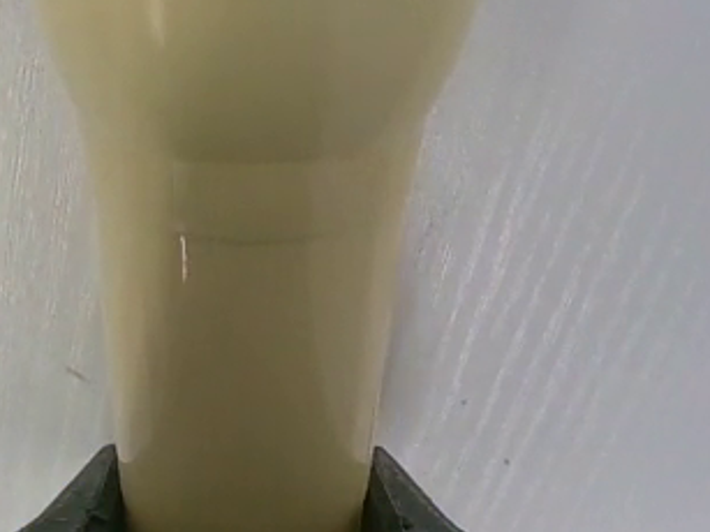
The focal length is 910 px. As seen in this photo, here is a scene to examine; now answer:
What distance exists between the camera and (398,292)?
144 mm

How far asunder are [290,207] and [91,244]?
0.05 meters

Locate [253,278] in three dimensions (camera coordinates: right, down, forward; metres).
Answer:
(-0.010, 0.001, 0.091)

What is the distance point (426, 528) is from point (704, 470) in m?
0.09

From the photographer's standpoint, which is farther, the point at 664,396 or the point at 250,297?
the point at 664,396

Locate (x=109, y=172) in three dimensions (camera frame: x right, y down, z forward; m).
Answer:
(-0.025, -0.009, 0.090)

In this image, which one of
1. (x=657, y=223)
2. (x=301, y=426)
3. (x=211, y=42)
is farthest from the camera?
(x=657, y=223)

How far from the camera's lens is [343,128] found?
85 mm

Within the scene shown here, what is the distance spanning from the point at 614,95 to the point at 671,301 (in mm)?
37

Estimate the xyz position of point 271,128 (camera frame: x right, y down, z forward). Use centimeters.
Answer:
(-0.8, -1.2, 8.3)

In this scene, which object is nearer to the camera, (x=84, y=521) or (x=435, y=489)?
(x=84, y=521)

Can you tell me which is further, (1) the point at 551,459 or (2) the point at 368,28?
(1) the point at 551,459

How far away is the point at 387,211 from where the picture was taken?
95 mm

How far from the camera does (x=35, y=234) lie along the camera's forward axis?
0.425ft

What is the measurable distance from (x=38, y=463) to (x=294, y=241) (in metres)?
0.08

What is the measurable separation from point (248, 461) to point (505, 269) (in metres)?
0.06

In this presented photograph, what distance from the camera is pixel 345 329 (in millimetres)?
98

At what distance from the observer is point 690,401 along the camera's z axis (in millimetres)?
162

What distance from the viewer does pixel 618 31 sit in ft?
0.44

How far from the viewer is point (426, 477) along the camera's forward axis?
15.8 cm

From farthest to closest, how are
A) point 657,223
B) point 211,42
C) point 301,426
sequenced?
point 657,223, point 301,426, point 211,42

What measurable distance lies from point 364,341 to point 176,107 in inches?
1.37

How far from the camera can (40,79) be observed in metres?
0.12
